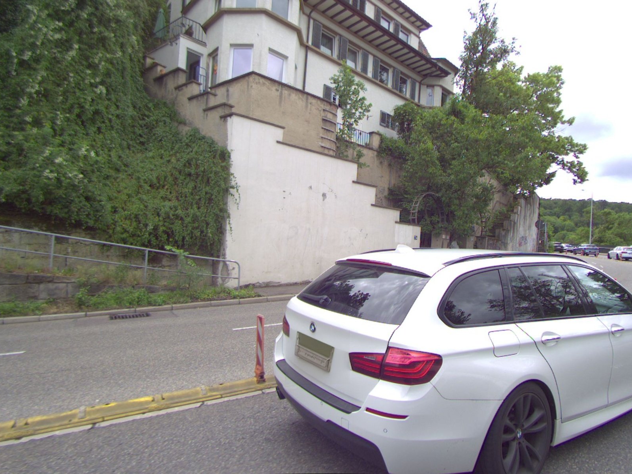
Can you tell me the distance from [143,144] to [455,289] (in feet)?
43.9

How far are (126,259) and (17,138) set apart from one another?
12.9ft

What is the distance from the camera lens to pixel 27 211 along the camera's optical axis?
33.0 ft

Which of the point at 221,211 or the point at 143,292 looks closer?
the point at 143,292

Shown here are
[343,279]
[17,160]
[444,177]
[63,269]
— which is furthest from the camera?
[444,177]

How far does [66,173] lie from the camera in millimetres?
9884

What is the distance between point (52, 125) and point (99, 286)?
470cm

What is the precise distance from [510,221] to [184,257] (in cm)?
2155

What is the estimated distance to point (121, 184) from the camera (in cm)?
1125

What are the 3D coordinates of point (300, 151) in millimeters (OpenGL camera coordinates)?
(-546, 2871, -13582)

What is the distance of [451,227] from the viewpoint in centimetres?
1944

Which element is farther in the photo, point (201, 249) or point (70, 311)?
point (201, 249)

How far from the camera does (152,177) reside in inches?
466

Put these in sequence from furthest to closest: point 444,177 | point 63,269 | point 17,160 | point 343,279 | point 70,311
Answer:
point 444,177 > point 17,160 > point 63,269 > point 70,311 > point 343,279

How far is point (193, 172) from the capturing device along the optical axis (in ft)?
40.0

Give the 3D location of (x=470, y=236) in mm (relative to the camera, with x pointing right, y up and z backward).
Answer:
(8266, 19, -20617)

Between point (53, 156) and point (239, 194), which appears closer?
point (53, 156)

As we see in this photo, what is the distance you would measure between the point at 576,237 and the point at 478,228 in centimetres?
6633

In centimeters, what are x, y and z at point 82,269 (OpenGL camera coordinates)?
(-614, -82, -1041)

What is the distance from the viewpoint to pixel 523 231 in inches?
1152

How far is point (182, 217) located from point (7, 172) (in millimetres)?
4116

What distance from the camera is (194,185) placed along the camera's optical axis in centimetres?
1201

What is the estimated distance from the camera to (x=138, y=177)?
11623 millimetres
